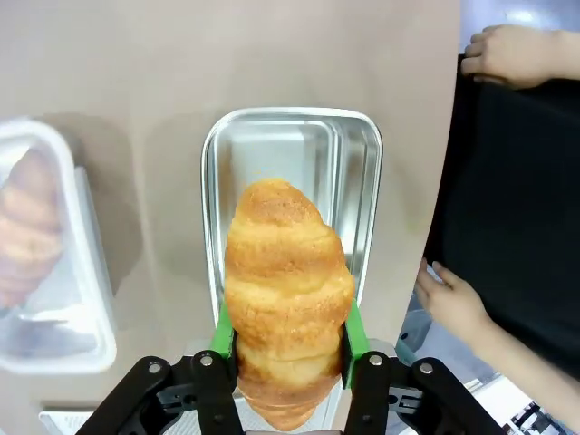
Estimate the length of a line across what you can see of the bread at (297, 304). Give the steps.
Real span ≈ 4.6 cm
Opposite edges: (224, 303), (351, 306)
Span in the image = sqrt((351 - 224)^2 + (306 - 303)^2) = 127 px
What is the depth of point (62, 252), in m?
0.211
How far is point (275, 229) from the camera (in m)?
0.111
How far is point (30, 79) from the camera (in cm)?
17.1
